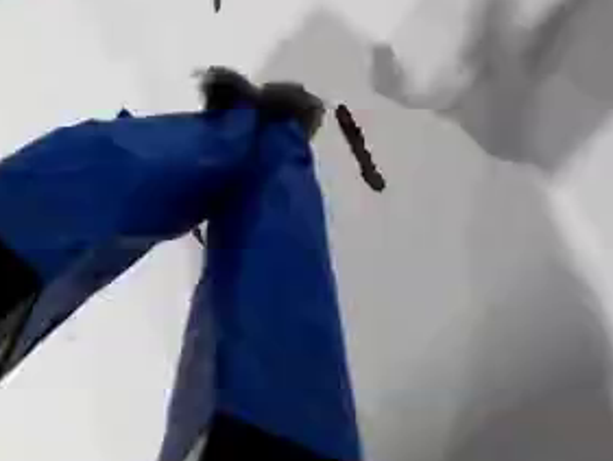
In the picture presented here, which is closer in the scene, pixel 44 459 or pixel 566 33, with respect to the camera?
pixel 566 33

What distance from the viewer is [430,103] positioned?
17.6 centimetres

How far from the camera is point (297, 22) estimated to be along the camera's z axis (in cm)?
18.6

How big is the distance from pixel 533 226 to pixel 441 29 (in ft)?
0.113

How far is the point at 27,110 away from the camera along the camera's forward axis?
222 millimetres

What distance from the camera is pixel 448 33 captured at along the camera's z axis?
0.172m

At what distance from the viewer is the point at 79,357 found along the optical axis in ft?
0.739

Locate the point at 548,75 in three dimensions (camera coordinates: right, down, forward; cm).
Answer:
(3.7, -2.4, 16.6)

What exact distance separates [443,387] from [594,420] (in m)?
0.025

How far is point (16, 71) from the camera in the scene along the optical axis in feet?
0.728

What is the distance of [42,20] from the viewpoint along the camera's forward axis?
0.707ft

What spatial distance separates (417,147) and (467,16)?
2.3 cm

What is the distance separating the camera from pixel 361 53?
180mm

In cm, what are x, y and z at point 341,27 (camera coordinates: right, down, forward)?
(0.6, -3.5, 18.1)

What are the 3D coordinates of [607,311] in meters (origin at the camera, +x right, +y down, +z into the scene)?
(0.046, 0.012, 0.169)

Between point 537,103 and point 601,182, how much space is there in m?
0.015

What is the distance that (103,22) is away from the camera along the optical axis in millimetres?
207

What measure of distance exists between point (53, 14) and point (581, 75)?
0.108 m

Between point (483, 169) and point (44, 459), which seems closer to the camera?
point (483, 169)
